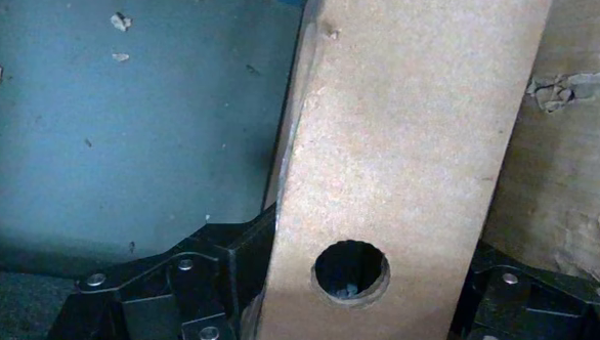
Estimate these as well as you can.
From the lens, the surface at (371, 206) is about 11.2 cm away.
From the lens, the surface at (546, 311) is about 10.2 cm away.
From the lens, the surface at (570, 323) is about 10.1 cm away.
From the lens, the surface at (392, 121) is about 10.9 cm away.
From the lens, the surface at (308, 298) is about 11.6 cm away.
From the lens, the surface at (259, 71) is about 24.6 cm away.
